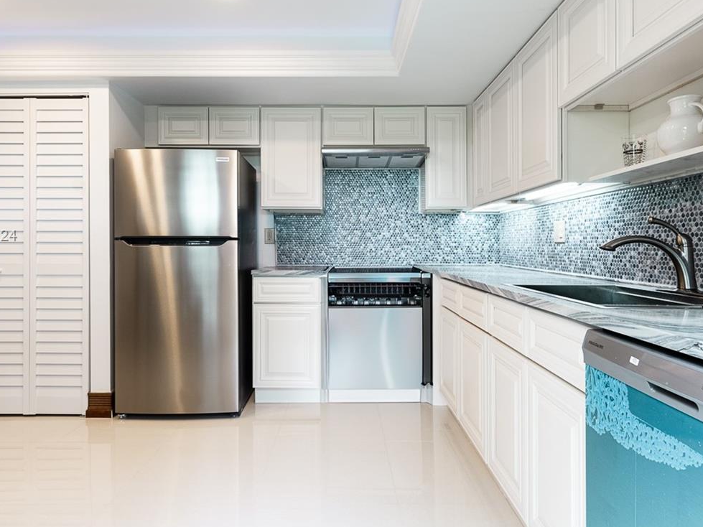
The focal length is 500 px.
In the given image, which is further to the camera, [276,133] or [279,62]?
[276,133]

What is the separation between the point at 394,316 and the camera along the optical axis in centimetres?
347

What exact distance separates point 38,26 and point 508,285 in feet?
10.2

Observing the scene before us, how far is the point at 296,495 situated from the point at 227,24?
2.57 metres

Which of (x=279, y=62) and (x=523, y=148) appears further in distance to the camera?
(x=279, y=62)

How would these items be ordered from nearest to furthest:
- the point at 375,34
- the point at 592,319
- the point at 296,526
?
the point at 592,319 < the point at 296,526 < the point at 375,34

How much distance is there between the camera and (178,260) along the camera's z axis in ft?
10.5

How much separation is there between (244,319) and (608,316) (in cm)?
261

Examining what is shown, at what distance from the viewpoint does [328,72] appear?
10.1 ft

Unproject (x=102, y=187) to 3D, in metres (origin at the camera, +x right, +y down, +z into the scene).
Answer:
(-1.60, -0.50, 3.25)

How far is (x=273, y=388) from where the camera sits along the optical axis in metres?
3.51

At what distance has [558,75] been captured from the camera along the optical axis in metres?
2.13

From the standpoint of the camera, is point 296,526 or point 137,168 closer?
point 296,526

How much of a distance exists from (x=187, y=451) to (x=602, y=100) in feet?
8.58

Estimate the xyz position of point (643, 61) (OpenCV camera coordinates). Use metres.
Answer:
(0.94, -0.65, 1.57)

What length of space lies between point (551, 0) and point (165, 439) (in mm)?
2970

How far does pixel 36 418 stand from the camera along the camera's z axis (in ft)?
10.8

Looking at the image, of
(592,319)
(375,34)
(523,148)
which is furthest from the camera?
(375,34)

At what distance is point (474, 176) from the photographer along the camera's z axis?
362 centimetres

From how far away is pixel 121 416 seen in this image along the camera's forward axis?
3.32 metres

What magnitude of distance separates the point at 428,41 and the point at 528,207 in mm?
1426

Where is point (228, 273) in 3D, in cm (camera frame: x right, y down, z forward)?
(-78, 6, 322)

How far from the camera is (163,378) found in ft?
10.7
